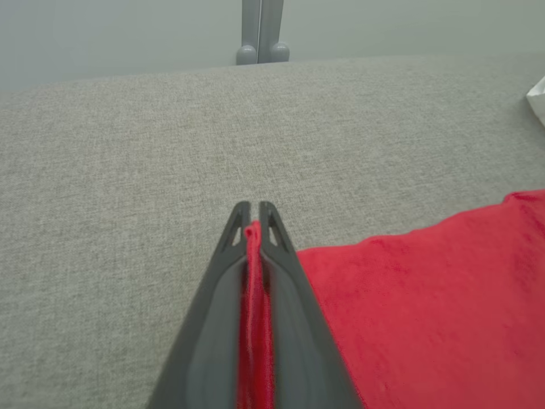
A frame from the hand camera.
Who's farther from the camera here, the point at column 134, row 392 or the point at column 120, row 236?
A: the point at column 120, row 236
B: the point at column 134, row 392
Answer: A
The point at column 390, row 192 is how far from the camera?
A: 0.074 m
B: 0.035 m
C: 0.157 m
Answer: C
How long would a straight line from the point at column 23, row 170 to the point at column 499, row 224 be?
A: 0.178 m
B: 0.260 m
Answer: B
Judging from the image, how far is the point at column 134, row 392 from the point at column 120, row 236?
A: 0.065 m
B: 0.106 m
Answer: A
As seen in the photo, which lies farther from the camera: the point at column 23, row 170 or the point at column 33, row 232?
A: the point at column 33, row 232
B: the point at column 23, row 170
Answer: B
